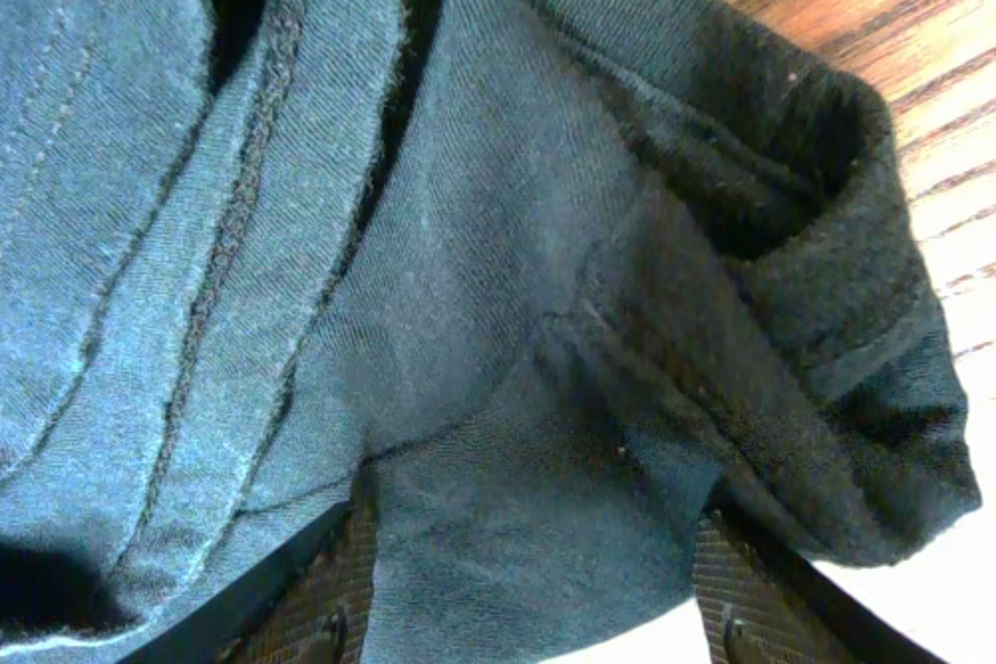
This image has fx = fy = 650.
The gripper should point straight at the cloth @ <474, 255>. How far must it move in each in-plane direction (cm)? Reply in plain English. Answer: Shift 0.7cm to the left and 4.3cm up.
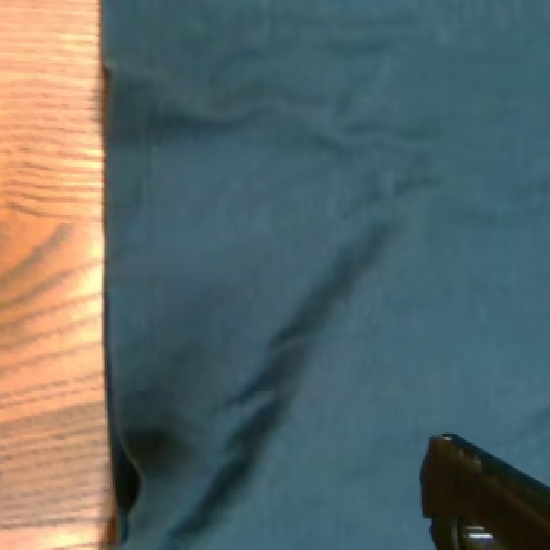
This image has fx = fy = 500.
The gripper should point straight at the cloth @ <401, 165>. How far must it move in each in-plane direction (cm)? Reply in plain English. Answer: Shift 8.7cm to the right and 1.9cm up.
